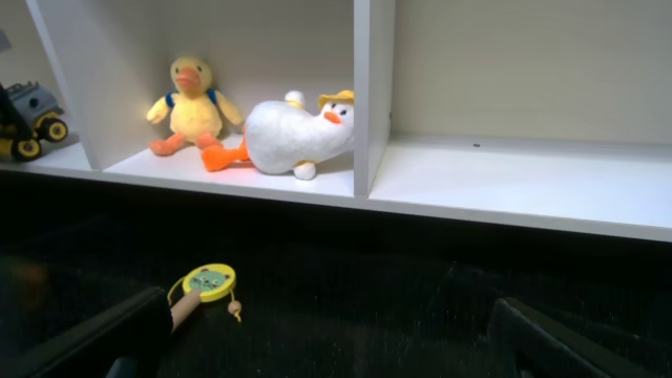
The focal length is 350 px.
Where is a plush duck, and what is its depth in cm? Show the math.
Position in the image: (194, 103)
Opposite edges: (181, 58), (198, 147)
Apparent size = √((198 − 181)² + (147 − 58)²) = 91 px
Actual size ≈ 11.3 cm
Distance = focal length × actual size / apparent size = 350 × 11.3 / 91 = 43.5 cm
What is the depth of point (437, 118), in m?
0.47
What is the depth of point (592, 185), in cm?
33.3
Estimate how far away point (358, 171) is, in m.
0.32
